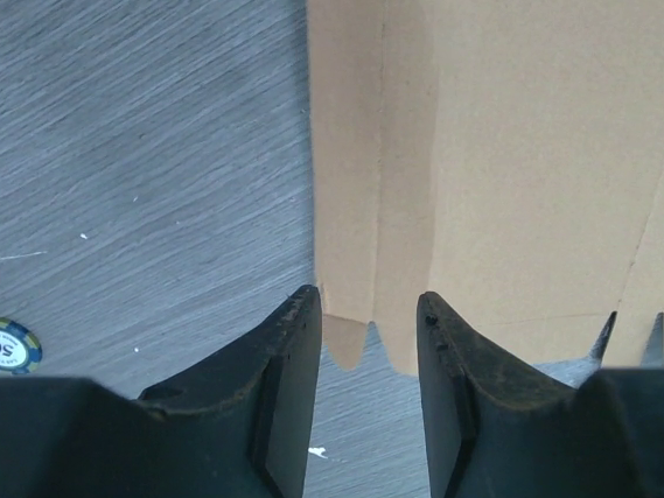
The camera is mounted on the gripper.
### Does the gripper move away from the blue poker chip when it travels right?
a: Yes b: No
a

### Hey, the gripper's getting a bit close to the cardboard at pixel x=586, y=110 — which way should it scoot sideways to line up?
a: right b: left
a

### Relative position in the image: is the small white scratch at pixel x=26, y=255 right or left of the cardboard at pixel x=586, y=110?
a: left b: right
a

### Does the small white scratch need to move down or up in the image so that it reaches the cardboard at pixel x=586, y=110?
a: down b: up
b

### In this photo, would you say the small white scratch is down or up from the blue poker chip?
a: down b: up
b

